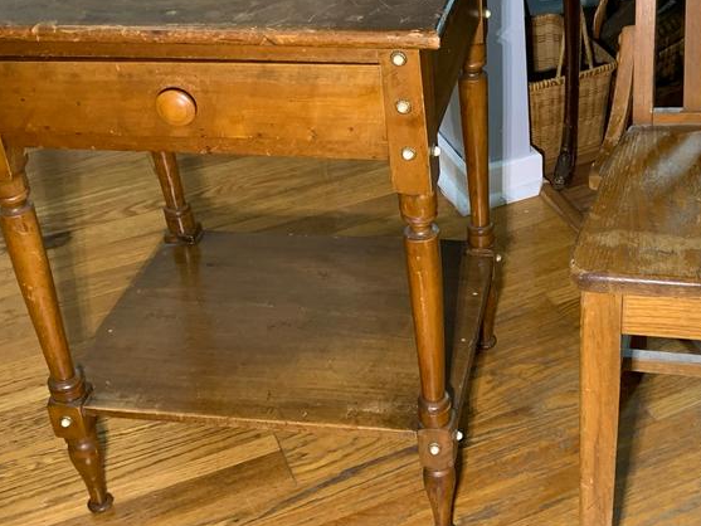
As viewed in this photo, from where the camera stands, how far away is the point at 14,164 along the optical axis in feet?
4.30

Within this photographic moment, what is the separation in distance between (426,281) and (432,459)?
0.84 ft

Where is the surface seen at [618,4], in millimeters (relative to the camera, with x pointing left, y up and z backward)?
(-594, 576, -2464)

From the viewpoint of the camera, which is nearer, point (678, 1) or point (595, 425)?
point (595, 425)

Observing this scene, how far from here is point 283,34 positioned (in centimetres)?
113

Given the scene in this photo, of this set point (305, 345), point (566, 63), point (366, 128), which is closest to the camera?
point (366, 128)

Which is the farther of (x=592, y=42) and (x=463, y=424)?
(x=592, y=42)

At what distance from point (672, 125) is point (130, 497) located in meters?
0.90

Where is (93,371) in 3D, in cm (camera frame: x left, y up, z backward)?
(34, -14, -160)

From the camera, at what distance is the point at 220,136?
1.23 meters

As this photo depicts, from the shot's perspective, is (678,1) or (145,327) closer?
(145,327)

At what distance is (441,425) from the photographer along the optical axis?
1.40 meters

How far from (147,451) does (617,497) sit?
2.24ft

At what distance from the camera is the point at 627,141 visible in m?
1.40

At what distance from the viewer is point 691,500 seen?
4.94 feet

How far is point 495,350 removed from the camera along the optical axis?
1.83 m

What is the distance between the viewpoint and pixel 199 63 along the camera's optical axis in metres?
1.19

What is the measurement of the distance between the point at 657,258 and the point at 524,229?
37.0 inches

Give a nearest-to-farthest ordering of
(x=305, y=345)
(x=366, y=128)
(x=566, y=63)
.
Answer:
(x=366, y=128)
(x=305, y=345)
(x=566, y=63)

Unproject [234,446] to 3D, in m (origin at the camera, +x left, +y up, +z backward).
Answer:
(0.17, -0.27, -1.72)

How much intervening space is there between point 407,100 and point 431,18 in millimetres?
86

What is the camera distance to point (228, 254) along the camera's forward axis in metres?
1.82

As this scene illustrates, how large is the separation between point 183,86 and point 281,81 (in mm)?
105
